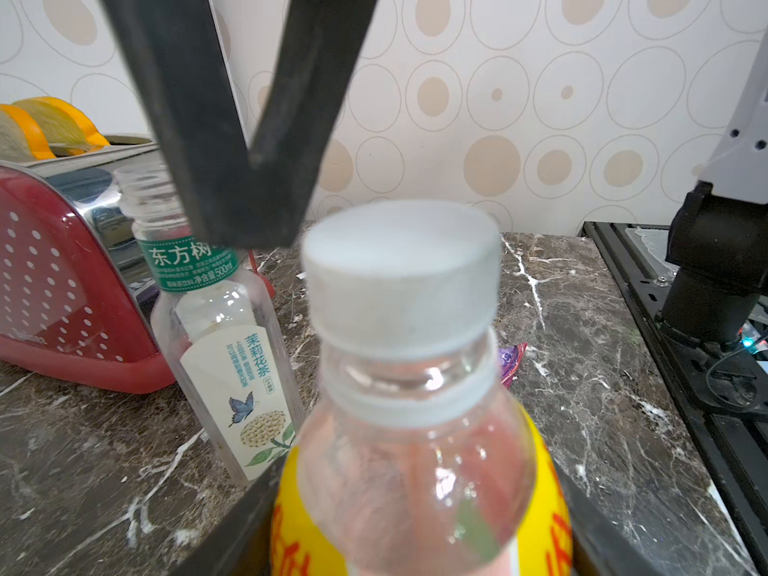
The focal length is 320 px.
Going 60 millimeters along the direction the fingers point: short of the bottle at (212, 317) still? Return a boolean.

true

Find the offset of the green label at (189, 265) from the fingertip point, expressed in the gripper frame. (Unit: mm) Just the number. Positive means right and up and forward.

(-112, +24, +88)

the depth at the yellow-red label at (305, 555), in mm? Just the number.

62

Does the yellow-red label at (305, 555) lie left or right of the jaws?

left

